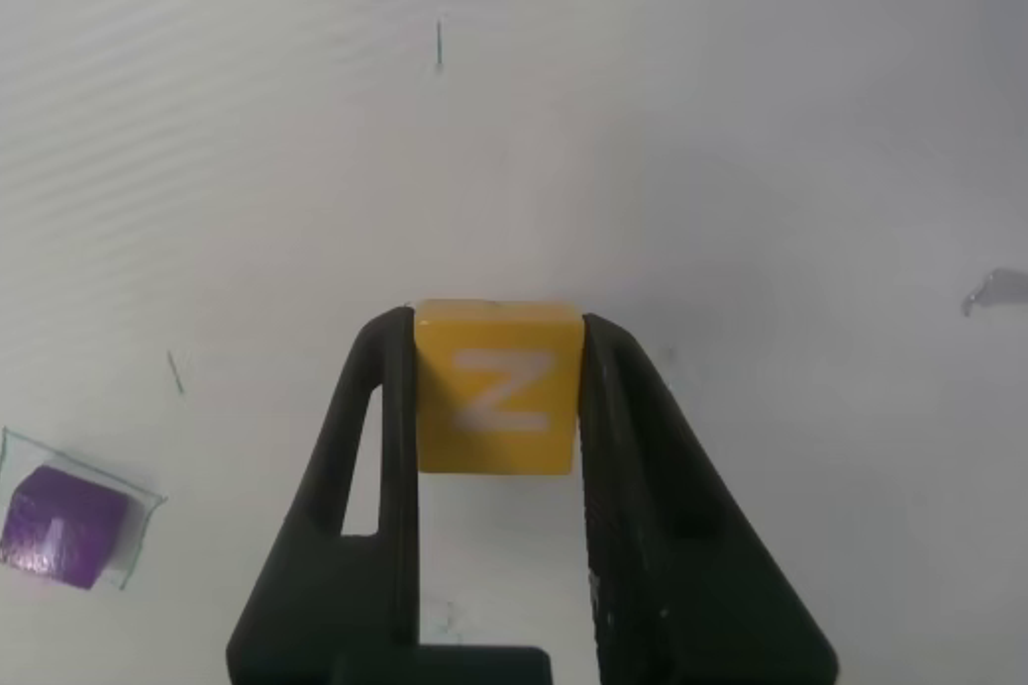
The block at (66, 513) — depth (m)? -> 0.195m
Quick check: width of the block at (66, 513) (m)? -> 0.033m
